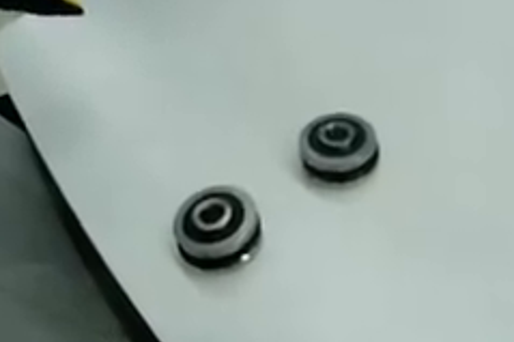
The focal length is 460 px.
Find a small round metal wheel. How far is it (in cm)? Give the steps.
Pixel: (216, 222)
Edges: (176, 241), (256, 215)
Span in pixels = √((256 - 176)² + (241 - 215)²) = 84 px
Actual span ≈ 4.0 cm
Depth = focal length · actual span / span in pixels = 460 · 4.0 / 84 = 21.9 cm
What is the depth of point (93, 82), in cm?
36.8
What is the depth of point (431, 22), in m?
0.349
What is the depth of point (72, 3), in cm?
28.8
